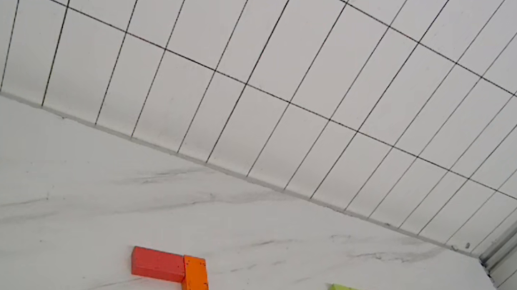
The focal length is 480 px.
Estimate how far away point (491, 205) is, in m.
0.935
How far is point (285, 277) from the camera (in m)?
0.666
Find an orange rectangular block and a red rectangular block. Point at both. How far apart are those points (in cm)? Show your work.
Orange rectangular block: at (197, 273), depth ≈ 56.6 cm
Red rectangular block: at (154, 263), depth ≈ 54.7 cm
Gap in the image plane ≈ 4.9 cm
Depth gap = 56.6 - 54.7 = 1.9 cm
Distance = √(gap in the image plane² + depth gap²) = √(4.9² + 1.9²) = 5.3 cm
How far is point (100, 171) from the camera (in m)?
0.637
